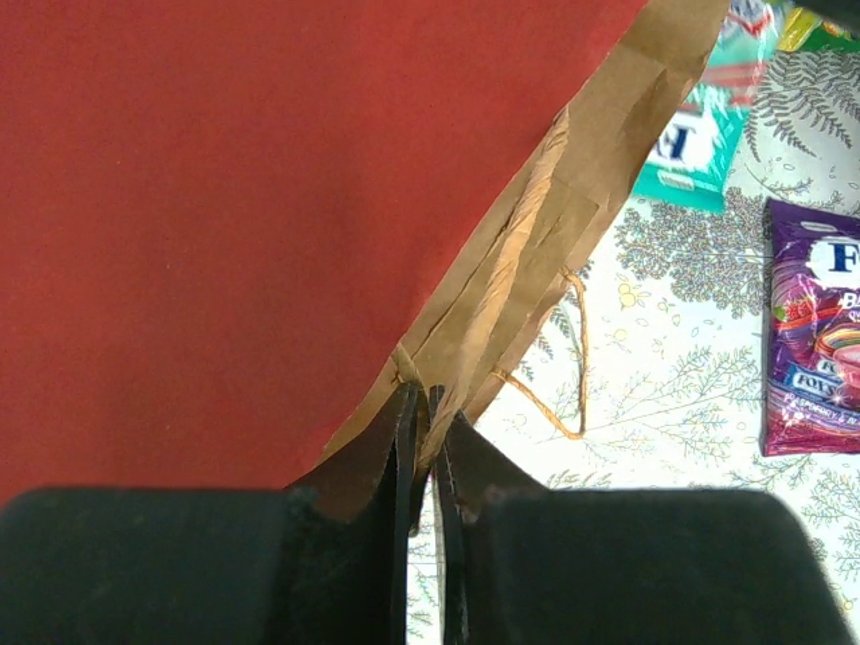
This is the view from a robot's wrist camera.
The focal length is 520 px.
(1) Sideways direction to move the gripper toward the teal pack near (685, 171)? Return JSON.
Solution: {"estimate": "right"}
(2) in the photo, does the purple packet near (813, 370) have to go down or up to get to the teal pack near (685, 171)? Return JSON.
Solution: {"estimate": "up"}
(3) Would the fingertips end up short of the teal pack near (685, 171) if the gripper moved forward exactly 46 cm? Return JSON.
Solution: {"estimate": false}
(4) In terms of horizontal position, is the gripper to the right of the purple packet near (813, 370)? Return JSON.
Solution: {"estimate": false}
